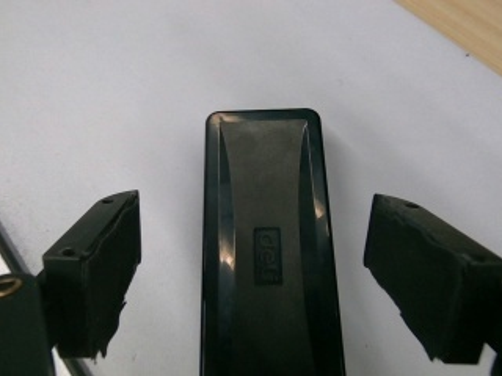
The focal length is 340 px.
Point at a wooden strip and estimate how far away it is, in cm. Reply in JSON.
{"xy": [491, 47], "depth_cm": 19.2}
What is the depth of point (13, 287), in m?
0.062
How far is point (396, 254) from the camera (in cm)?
8.4
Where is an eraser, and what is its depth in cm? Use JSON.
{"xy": [270, 251], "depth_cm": 12.5}
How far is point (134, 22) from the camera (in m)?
0.204
